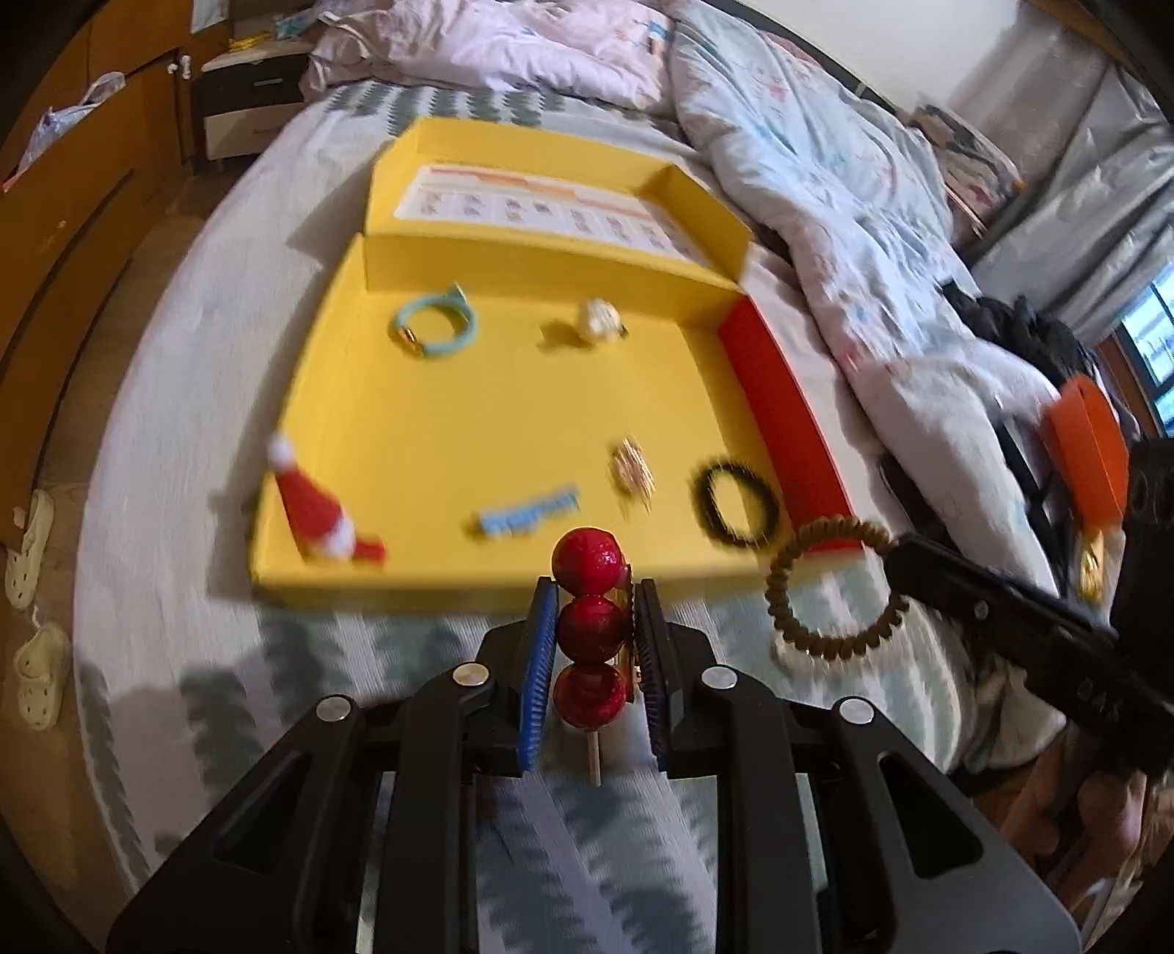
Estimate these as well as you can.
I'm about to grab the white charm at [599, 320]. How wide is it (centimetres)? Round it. 3 centimetres
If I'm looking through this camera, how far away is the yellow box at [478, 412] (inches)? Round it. 11 inches
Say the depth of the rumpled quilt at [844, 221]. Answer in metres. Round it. 0.49 metres
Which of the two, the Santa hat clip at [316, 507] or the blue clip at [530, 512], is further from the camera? The blue clip
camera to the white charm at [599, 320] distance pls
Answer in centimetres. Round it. 31 centimetres
